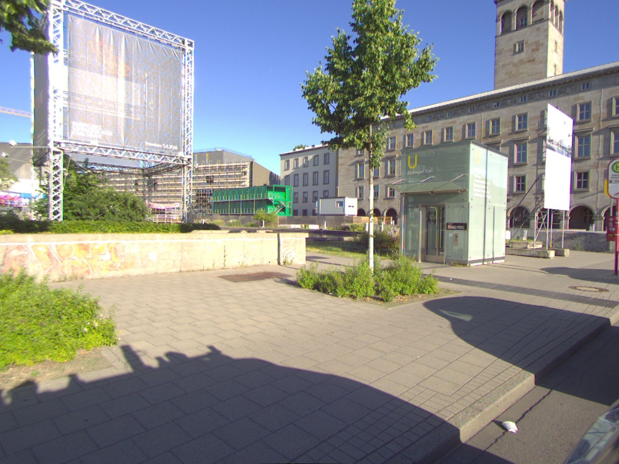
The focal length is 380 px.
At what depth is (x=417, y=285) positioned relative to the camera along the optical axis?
7.78 meters

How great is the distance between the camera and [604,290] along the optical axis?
8.67 m

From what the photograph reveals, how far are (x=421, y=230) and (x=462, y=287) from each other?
20.3ft

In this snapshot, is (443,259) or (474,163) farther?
(443,259)

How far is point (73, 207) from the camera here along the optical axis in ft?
48.2

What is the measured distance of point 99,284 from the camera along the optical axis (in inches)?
285

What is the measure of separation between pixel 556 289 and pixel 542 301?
154cm

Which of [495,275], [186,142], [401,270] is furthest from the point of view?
[186,142]

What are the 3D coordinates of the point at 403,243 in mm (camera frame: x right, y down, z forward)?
(3689, 426, 15154)

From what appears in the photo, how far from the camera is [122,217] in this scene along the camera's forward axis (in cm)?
1488

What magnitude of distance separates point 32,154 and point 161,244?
11.7 meters

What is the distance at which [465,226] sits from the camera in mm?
13444

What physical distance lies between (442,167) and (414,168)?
117 cm

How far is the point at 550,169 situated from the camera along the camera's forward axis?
17.9m

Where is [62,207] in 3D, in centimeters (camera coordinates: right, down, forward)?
(-865, -83, 1328)

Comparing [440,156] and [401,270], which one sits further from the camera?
[440,156]

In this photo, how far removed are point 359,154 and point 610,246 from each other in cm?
5353

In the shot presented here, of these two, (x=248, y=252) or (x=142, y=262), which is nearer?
(x=142, y=262)

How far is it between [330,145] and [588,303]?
5837 millimetres

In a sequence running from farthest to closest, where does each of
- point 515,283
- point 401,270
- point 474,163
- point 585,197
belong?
point 585,197, point 474,163, point 515,283, point 401,270

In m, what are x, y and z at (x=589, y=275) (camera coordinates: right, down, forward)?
(8.02, 1.20, 11.18)

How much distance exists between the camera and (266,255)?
1118cm

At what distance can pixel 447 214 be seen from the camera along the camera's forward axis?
45.6 feet
